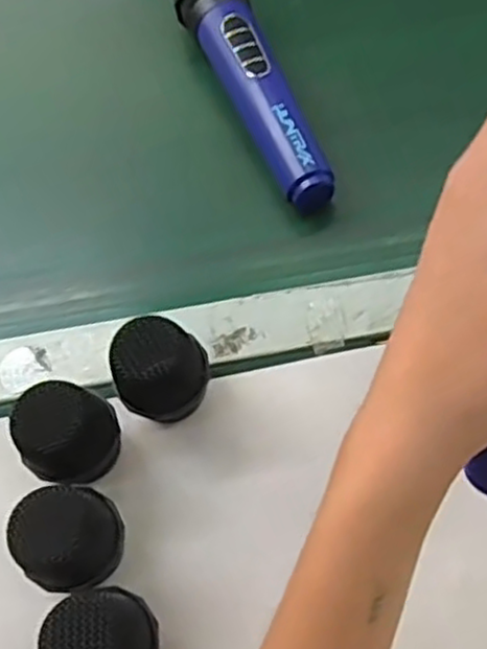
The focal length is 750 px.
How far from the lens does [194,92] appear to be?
55.9 centimetres

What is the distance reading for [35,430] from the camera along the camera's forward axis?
36.0 cm

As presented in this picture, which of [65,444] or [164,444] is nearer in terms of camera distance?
[65,444]

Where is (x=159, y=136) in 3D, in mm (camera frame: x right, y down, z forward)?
(-58, -131, 545)

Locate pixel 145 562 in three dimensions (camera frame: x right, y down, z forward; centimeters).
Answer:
(-4.9, 12.1, 37.5)

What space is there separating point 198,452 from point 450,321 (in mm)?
219

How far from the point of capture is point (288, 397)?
40.5cm

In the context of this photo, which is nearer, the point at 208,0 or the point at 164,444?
the point at 164,444

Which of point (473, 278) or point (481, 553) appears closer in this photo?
point (473, 278)

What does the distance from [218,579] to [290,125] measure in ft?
0.875

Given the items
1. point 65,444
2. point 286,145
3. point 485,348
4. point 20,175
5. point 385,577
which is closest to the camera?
point 485,348

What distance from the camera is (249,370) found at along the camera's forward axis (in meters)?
0.416

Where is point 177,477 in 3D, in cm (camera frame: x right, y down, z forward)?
(-3.5, 8.1, 39.5)

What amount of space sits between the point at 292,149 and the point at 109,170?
0.478 ft

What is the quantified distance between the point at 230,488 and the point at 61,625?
109 millimetres

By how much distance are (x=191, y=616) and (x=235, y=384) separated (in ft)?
0.407

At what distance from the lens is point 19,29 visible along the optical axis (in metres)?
0.630

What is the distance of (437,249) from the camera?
0.221 meters

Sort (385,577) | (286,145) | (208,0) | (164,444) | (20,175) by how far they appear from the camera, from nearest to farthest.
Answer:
(385,577) → (164,444) → (286,145) → (208,0) → (20,175)

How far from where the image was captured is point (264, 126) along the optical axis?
1.556 feet

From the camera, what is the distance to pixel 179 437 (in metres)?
0.403

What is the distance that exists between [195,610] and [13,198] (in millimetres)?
327

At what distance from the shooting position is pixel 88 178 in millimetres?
541
